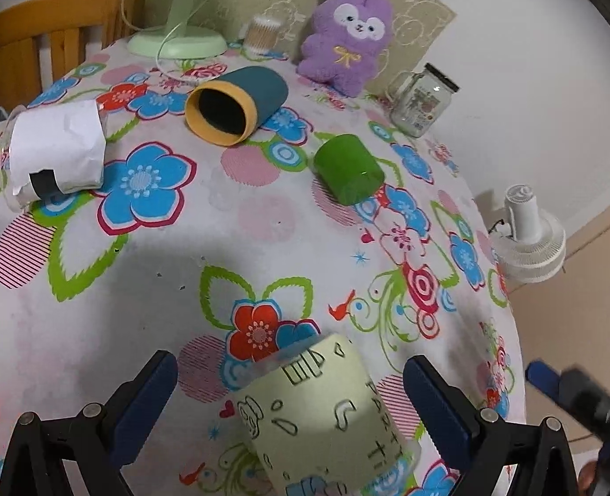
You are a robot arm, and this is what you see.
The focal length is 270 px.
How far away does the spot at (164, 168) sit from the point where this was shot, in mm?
190 millimeters
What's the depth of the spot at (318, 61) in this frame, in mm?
379 millimeters
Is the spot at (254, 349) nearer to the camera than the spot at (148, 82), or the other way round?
The spot at (254, 349)
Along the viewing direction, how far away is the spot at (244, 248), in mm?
183 millimeters
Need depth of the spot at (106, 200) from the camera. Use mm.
155 millimeters
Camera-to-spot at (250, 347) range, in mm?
150 millimeters
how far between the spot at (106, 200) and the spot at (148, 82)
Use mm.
196 millimeters
